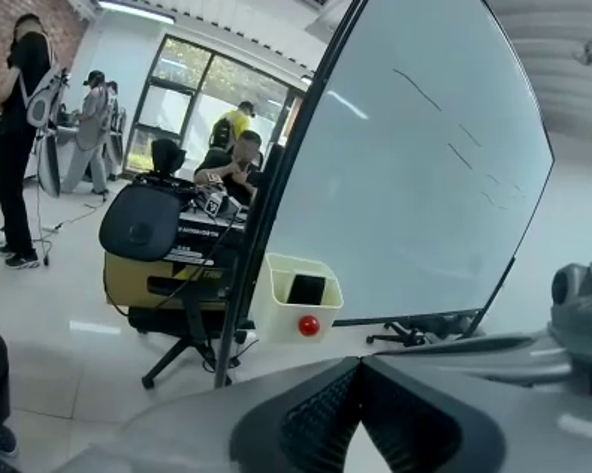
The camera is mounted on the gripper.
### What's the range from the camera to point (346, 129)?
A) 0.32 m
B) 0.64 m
A) 0.32 m

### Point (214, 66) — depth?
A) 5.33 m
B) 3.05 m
B) 3.05 m

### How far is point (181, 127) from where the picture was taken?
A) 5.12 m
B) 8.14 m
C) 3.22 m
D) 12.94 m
C) 3.22 m

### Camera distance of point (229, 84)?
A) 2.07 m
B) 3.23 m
B) 3.23 m

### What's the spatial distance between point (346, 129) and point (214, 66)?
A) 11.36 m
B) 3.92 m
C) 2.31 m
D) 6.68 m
B) 3.92 m

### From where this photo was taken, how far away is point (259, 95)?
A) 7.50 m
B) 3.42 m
B) 3.42 m

